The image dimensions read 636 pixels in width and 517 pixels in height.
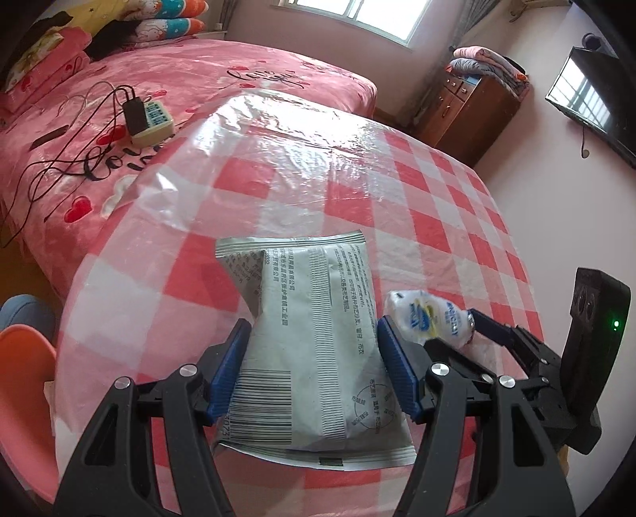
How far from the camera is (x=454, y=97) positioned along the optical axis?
120.0 cm

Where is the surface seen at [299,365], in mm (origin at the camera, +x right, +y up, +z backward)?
(-6, -42, -91)

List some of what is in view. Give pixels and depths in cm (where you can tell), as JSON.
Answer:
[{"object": "power strip", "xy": [151, 119], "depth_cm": 36.0}, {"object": "wooden cabinet", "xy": [469, 103], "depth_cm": 99.9}, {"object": "pink bed", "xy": [199, 72], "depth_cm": 61.3}, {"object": "flat grey snack packet", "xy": [314, 338], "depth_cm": 9.9}, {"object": "red-and-white checked table", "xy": [278, 171], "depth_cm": 24.9}, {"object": "orange chair", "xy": [20, 378]}]

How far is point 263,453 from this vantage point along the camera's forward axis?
0.070 m

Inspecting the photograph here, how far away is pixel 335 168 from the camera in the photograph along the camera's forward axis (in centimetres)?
28.5

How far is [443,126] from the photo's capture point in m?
1.256

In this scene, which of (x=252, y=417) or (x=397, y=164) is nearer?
(x=252, y=417)

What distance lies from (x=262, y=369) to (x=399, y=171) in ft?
1.116

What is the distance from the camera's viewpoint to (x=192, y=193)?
197 millimetres

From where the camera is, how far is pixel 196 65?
2.152ft

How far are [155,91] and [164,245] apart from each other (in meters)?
0.708

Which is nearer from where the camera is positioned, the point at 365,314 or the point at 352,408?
the point at 352,408

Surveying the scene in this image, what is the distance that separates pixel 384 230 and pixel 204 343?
0.200 meters

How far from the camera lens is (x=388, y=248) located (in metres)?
0.235

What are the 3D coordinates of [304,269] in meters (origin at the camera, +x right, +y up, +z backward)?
(-0.005, -0.004, -0.117)

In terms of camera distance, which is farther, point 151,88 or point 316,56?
point 316,56

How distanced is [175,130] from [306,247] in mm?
478

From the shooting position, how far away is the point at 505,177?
0.938 meters
